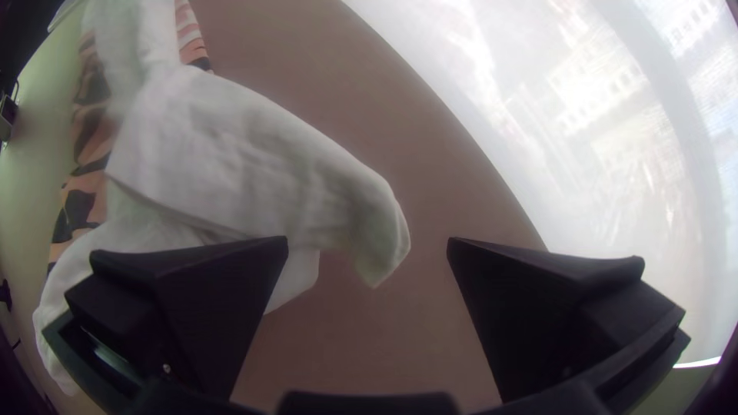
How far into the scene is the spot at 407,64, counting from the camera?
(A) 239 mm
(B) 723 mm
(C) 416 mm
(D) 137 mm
A
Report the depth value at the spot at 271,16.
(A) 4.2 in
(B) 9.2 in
B
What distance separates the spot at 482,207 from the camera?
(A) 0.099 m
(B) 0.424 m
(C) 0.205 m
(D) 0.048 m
C
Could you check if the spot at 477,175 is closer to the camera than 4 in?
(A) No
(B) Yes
A
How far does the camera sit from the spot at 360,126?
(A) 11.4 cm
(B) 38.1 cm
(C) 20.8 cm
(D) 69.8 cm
C
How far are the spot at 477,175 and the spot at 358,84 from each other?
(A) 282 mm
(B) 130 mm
B
